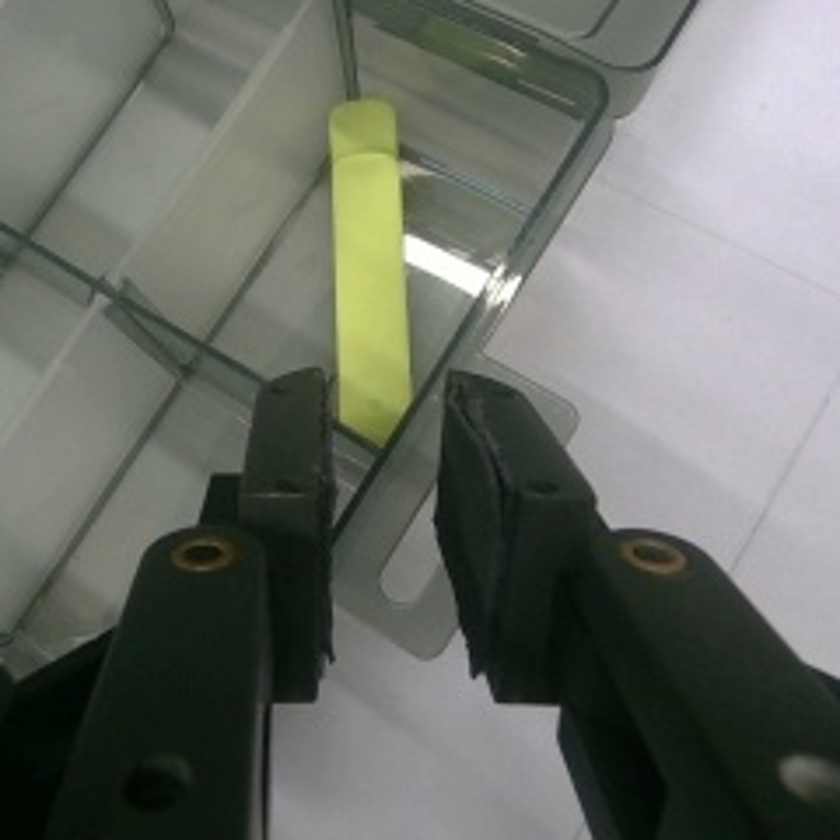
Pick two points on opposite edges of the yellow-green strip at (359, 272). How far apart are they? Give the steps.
Physical size ≈ 1.3 cm
Edges: (332, 274), (402, 271)
Size in the image = √((402 − 332)² + (274 − 271)²) = 70 px
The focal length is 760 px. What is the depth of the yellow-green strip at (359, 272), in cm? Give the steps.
Distance from the camera = focal length × physical size ÷ size in the image = 760 × 1.3 ÷ 70 = 14.1 cm
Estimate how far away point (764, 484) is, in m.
0.135
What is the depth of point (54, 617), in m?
0.145
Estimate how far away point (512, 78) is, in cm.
11.3
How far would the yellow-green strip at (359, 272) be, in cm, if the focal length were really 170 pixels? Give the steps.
Distance from the camera = focal length × physical size ÷ size in the image = 170 × 1.3 ÷ 70 = 3.2 cm
